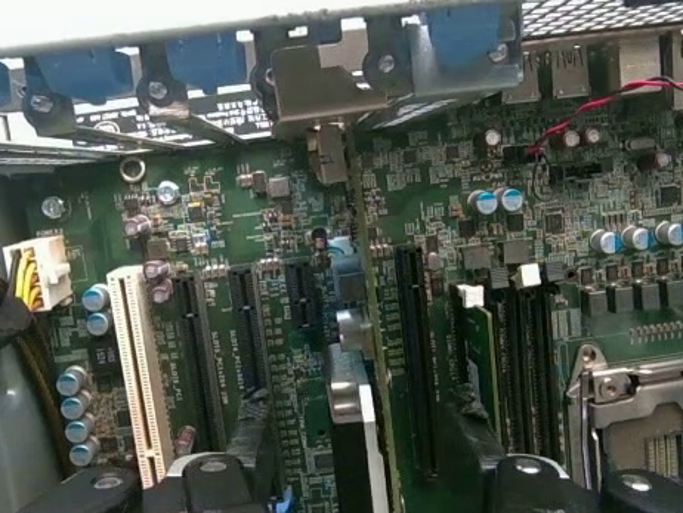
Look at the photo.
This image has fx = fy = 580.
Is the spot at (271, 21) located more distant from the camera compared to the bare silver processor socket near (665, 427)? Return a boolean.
false

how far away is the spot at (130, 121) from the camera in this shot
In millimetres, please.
207

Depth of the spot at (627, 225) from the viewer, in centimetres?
22.4

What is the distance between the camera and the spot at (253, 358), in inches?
8.7

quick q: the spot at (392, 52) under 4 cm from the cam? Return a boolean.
false

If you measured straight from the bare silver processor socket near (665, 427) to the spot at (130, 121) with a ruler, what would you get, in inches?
9.4

